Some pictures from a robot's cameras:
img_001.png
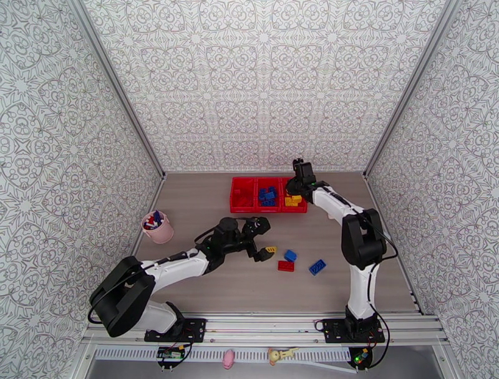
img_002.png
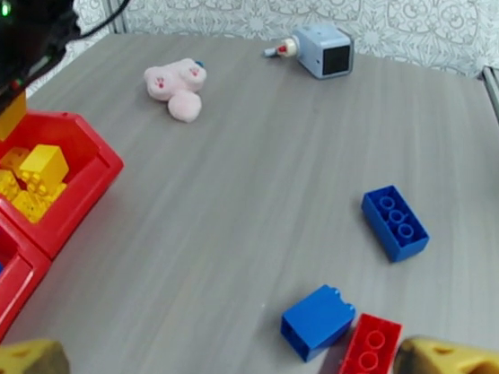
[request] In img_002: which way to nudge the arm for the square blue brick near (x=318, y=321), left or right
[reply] right
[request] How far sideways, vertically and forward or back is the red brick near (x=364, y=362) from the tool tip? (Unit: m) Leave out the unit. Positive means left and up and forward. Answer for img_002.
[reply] (-0.091, -0.115, 0.076)
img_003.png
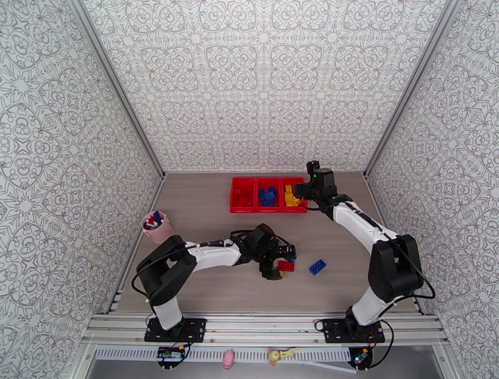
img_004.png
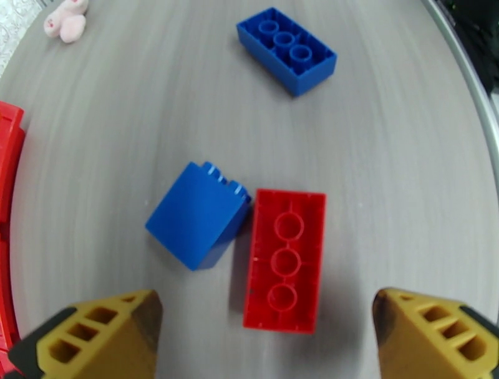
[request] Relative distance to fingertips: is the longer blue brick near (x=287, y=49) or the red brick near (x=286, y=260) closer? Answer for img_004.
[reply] red brick
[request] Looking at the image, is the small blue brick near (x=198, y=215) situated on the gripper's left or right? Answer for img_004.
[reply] left
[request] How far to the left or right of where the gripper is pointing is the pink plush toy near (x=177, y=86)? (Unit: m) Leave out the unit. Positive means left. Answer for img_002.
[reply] 0.055
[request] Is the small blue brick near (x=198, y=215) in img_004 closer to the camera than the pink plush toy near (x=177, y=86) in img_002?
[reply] Yes
